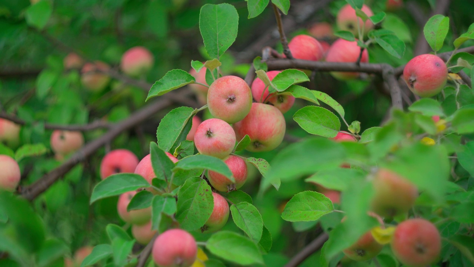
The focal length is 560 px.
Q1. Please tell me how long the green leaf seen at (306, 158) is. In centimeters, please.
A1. That's around 6.5 centimetres.

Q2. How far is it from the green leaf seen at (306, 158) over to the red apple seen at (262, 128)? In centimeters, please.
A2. That's roughly 20.5 centimetres.

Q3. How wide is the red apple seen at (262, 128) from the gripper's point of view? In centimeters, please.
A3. I'd say 6.0 centimetres.

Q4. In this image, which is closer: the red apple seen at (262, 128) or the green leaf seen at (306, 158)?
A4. It looks like the green leaf is nearer.

